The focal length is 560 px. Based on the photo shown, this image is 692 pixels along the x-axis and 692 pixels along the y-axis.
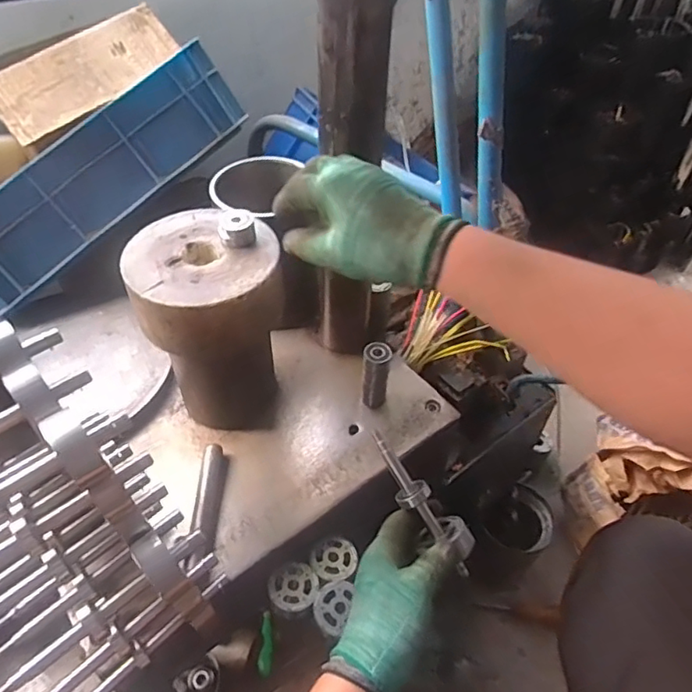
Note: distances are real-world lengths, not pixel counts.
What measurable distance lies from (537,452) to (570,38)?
1042mm

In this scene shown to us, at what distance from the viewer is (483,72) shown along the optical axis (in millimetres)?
598

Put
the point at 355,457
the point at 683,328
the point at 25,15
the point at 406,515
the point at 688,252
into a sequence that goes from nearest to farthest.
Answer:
the point at 683,328, the point at 406,515, the point at 355,457, the point at 25,15, the point at 688,252

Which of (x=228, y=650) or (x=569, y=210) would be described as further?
(x=569, y=210)

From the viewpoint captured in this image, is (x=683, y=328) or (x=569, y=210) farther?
(x=569, y=210)

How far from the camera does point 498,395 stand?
831 mm

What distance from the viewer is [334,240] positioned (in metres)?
0.435

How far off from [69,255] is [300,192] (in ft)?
1.410

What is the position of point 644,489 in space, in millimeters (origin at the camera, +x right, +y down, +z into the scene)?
(508, 245, 965)

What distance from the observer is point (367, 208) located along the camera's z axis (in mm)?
421

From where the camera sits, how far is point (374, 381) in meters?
0.653

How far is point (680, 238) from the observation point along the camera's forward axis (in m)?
1.553

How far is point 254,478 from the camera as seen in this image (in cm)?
60.3

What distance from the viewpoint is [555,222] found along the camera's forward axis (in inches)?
62.43

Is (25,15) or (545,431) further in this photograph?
(545,431)

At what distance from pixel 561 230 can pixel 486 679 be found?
1.161 metres

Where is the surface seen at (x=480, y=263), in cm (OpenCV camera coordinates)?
(9.5, -5.9, 40.2)

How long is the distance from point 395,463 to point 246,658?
0.516 metres

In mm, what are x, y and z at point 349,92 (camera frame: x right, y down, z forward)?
(3, -225, 501)

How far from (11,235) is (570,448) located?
3.217 ft

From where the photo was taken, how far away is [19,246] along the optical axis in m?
0.702

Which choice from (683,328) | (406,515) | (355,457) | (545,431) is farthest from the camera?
(545,431)

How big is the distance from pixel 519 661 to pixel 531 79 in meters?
1.366
